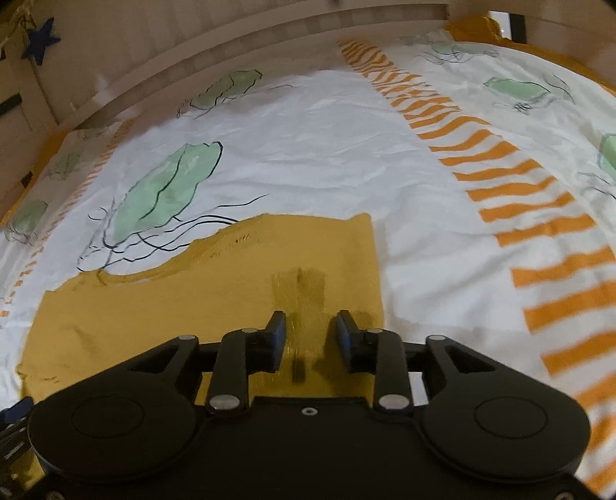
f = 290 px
How far from the spot at pixel (509, 44) is the spot at pixel (305, 100)?
A: 35 centimetres
B: 18 centimetres
C: 67 centimetres
-> C: 67 centimetres
What's the camera's distance to the spot at pixel (331, 80)?
A: 54 centimetres
B: 116 centimetres
-> A: 54 centimetres
Which has the larger distance to the camera, the spot at pixel (181, 89) or the spot at pixel (420, 166)?
A: the spot at pixel (181, 89)
B: the spot at pixel (420, 166)
-> A: the spot at pixel (181, 89)
Estimate the distance from the camera to the spot at pixel (509, 44).
A: 51 centimetres
B: 32 centimetres
C: 80 centimetres
-> A: 51 centimetres
Estimate how far the spot at pixel (370, 443) lies from the spot at pixel (181, 89) in the physical scene.
A: 38 centimetres
B: 115 centimetres
C: 55 centimetres
D: 80 centimetres
-> B: 115 centimetres
Am I right that the spot at pixel (388, 313) is closer to the camera than the spot at pixel (305, 100), or not?
A: Yes
B: No
-> A: Yes
Let me know the depth of the spot at pixel (370, 443).
A: 4 centimetres
B: 9 centimetres
-> A: 4 centimetres
